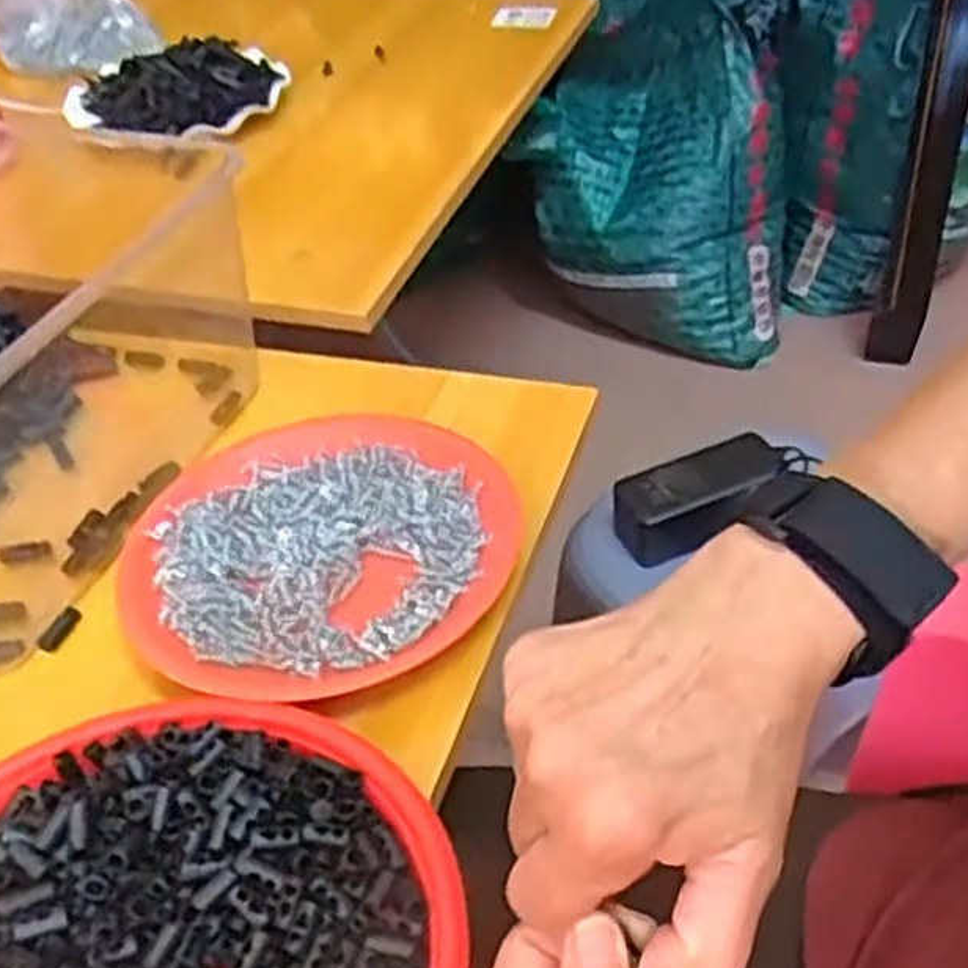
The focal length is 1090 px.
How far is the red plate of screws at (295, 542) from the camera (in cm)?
54.9
